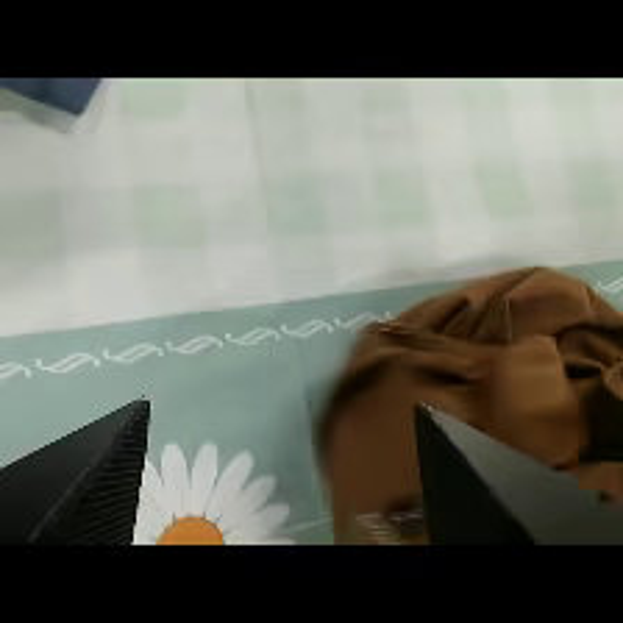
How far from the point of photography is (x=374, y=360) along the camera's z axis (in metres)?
0.40

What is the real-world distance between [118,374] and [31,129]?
0.14m

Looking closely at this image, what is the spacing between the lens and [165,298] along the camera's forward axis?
1.225ft

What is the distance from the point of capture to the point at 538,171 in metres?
0.47

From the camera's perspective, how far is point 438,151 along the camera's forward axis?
44.9cm

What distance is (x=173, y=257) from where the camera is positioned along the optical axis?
1.241ft

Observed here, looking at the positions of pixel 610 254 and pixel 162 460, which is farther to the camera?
pixel 610 254

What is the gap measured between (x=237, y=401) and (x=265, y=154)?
151mm

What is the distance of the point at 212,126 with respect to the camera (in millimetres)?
398

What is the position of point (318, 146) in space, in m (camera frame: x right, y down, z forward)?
(0.018, -0.111, 0.419)

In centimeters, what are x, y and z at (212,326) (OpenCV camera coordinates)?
(-4.4, 0.3, 38.0)

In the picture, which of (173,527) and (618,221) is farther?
(618,221)

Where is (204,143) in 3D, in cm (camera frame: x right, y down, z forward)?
(-5.1, -10.6, 39.5)

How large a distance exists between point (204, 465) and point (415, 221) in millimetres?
205

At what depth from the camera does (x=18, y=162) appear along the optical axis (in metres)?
0.36

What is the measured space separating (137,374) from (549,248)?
11.60 inches

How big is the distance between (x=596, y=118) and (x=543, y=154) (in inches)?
2.41

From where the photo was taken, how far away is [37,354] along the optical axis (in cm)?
34.7

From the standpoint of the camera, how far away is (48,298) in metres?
0.35

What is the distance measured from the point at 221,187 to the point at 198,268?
5.1cm
